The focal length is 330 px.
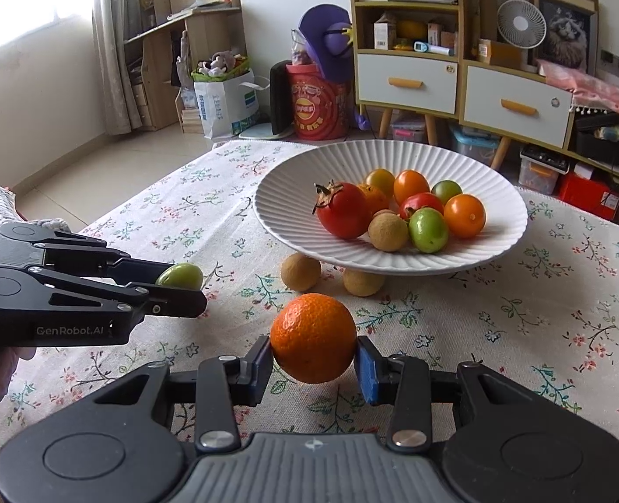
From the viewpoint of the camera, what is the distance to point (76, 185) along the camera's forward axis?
1365 mm

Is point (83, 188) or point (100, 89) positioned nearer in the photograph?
point (83, 188)

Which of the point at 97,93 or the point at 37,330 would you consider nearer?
the point at 37,330

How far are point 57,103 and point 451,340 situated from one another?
2408mm

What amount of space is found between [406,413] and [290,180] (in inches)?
9.12

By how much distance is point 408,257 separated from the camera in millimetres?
189

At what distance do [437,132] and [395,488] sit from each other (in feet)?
4.000

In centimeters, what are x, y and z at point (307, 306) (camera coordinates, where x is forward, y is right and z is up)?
(12.9, -0.1, -2.2)

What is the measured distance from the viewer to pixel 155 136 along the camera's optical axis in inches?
70.81

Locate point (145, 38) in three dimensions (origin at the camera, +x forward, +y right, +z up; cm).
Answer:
(152.1, -102.6, 135.2)

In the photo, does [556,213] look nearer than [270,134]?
Yes

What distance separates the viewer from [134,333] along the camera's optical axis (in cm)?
19.9

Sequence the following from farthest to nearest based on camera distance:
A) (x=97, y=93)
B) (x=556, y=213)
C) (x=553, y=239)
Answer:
(x=97, y=93), (x=556, y=213), (x=553, y=239)

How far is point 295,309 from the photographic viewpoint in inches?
5.05

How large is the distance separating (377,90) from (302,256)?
1030 mm

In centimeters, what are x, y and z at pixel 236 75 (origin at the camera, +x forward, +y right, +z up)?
(136.9, -34.6, 84.5)

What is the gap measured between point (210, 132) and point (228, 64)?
364 millimetres

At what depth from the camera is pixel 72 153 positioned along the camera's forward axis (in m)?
1.698

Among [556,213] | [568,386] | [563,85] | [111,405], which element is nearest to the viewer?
[111,405]

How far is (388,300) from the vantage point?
20.3cm

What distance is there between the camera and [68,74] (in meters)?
1.458

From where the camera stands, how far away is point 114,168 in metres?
1.449

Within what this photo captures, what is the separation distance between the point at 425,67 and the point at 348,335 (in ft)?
3.466
